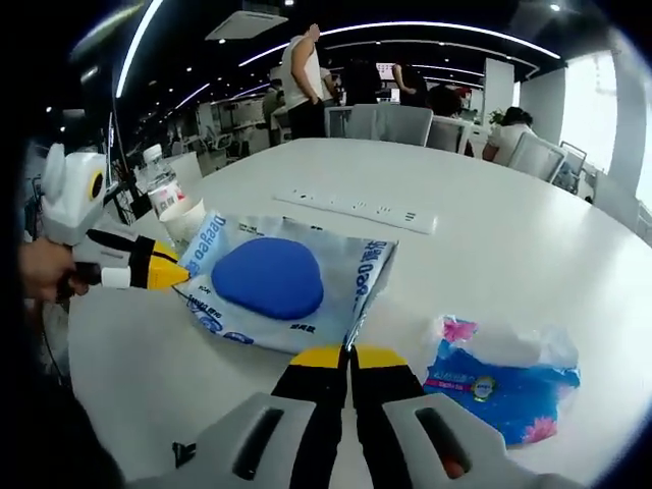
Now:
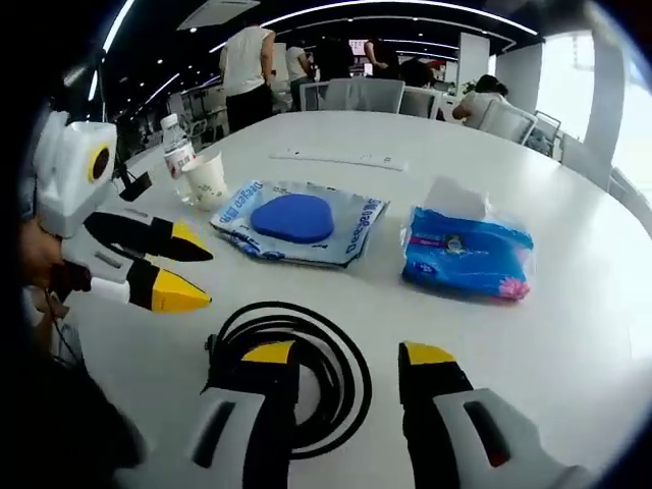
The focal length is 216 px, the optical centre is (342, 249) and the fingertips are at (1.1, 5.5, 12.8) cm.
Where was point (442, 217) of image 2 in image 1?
[477, 362]
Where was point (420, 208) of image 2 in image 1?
[447, 343]
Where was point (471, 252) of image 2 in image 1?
[502, 396]
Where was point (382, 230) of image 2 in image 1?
[391, 325]
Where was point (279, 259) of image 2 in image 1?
[247, 344]
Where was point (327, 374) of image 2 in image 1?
out of view
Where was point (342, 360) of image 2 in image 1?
out of view
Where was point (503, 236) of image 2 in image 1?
[549, 378]
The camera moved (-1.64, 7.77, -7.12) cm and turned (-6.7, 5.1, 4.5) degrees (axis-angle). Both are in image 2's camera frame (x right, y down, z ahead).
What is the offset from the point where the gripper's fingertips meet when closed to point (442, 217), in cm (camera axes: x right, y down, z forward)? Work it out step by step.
Match in image 1: (477, 362)
Lens distortion: too large to triangulate
Depth by eye: about 18.5 cm
Right of the camera: about 9.4 cm
Down from the camera: about -3.0 cm
From the fingertips = (right, down, depth) - fingertips = (9.4, -3.0, 18.5) - (1.1, 5.5, 12.8) = (8.3, -8.5, 5.7) cm
Between the fingers? no
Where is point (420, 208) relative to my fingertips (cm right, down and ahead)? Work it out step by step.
Match in image 1: (447, 343)
Lens distortion: too large to triangulate
Depth by eye: about 19.4 cm
Right of the camera: about 7.4 cm
Down from the camera: about -3.9 cm
From the fingertips = (right, down, depth) - fingertips = (7.4, -3.9, 19.4) - (1.1, 5.5, 12.8) = (6.3, -9.4, 6.6) cm
Between the fingers? no
